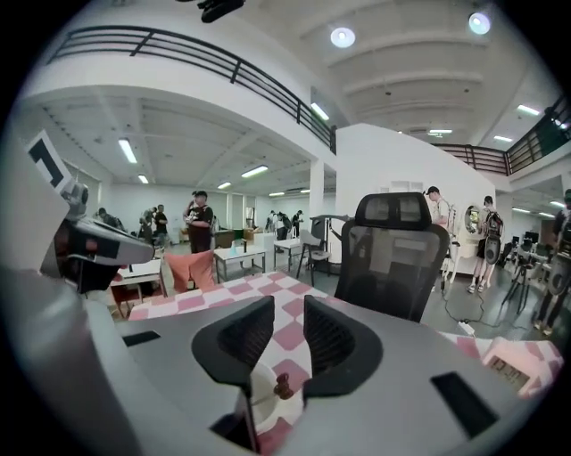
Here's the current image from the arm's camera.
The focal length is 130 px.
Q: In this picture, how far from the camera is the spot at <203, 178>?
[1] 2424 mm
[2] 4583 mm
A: 2
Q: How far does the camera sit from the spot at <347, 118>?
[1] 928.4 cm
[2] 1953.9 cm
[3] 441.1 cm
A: 3
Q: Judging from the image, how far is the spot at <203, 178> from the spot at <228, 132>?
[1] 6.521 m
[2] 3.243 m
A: 2
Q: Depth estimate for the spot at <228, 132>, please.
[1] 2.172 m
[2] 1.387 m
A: 1
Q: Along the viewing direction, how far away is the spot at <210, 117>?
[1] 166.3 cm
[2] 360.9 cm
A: 1
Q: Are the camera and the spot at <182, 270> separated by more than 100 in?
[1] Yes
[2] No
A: 2
